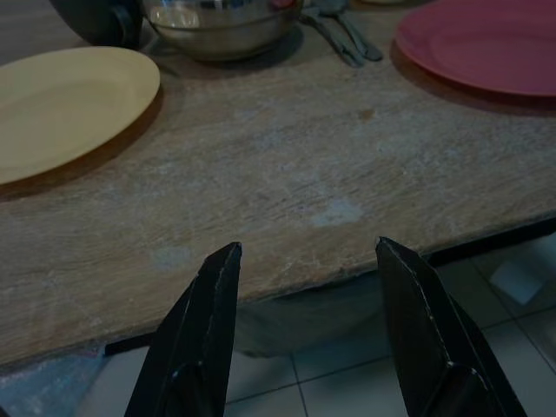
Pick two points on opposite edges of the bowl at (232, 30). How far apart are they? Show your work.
Physical size ~ 12.8 cm
Edges: (155, 30), (289, 30)
Size in the image = 289 - 155 = 134 px
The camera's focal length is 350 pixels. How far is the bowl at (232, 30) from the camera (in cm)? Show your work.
Depth = focal length * physical size / size in the image = 350 * 12.8 / 134 = 33.4 cm
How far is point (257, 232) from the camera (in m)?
0.200
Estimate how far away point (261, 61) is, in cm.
36.4
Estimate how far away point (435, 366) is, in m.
0.067
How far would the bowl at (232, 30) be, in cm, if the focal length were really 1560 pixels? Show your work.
Depth = focal length * physical size / size in the image = 1560 * 12.8 / 134 = 149.0 cm
